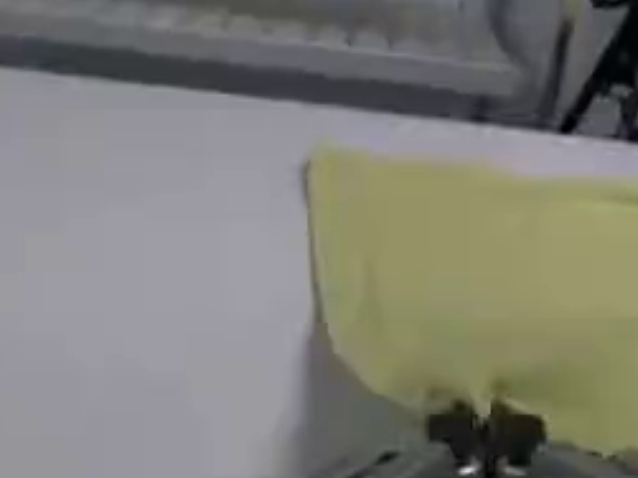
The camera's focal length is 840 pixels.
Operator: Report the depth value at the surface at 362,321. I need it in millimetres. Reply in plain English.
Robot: The surface at 362,321 appears at a camera distance of 404 millimetres.
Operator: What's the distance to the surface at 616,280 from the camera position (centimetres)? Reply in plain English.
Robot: The depth of the surface at 616,280 is 46.1 centimetres.
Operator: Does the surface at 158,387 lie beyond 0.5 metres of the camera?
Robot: no
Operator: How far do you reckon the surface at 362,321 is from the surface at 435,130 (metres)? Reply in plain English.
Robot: The estimated distance from the surface at 435,130 to the surface at 362,321 is 0.313 metres.
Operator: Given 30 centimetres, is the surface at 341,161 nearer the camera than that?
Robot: no
